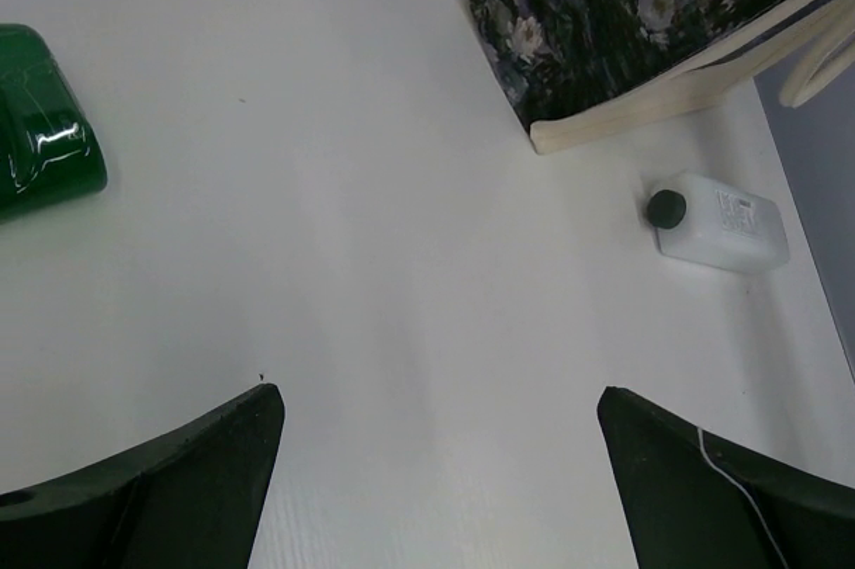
The straight-line distance between the gripper tips and the bag at x=592, y=63 is 0.368 meters.
Measured at the fingertips, my distance to the green bottle is 0.229 meters.
